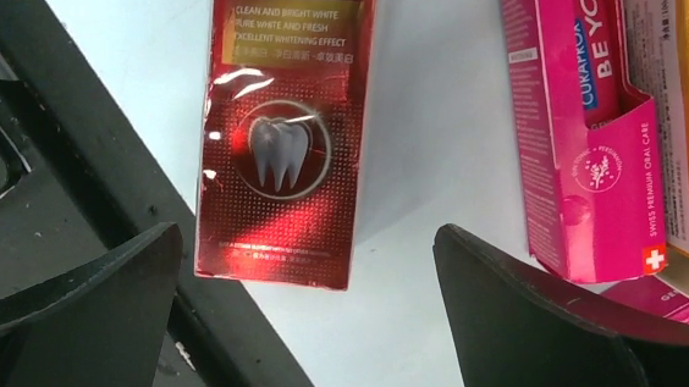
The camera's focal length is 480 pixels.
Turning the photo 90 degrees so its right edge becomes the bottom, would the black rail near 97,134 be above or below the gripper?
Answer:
Above.
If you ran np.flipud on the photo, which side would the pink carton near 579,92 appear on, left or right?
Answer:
Right.
